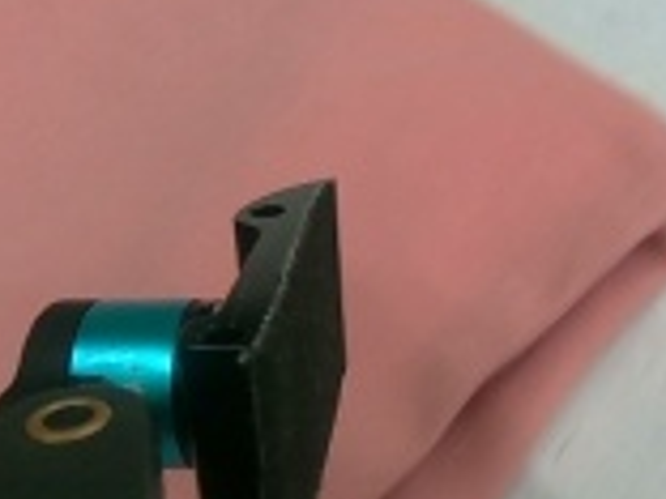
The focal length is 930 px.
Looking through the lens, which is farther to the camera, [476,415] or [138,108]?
[138,108]

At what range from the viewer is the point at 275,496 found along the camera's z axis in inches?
3.18

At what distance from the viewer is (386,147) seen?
0.20m

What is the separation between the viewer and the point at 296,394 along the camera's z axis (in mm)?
90

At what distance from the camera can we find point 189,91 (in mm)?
212

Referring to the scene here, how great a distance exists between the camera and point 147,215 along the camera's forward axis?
0.630 ft

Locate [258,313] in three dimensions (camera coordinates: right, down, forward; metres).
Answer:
(-0.006, 0.006, 0.083)

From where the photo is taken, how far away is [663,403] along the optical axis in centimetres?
15.8

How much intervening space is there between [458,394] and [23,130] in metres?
0.11

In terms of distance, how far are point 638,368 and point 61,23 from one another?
0.15 meters

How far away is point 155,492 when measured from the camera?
6.5 centimetres

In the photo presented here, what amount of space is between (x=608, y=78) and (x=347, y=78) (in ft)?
0.19

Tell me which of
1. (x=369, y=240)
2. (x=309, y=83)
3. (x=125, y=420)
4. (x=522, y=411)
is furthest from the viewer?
(x=309, y=83)

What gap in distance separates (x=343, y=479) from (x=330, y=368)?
49mm

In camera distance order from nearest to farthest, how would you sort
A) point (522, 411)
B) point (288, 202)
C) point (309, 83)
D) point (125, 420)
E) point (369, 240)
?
point (125, 420) < point (288, 202) < point (522, 411) < point (369, 240) < point (309, 83)

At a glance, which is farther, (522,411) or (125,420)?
(522,411)

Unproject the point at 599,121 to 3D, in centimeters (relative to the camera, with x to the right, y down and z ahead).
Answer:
(5.9, -2.8, 19.7)

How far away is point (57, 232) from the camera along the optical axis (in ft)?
0.63

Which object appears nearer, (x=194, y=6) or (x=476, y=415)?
(x=476, y=415)

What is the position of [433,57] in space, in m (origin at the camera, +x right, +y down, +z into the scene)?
(0.024, -0.044, 0.213)

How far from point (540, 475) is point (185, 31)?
133 millimetres

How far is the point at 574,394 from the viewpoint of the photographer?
0.528 ft

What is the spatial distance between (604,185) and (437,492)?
74 millimetres
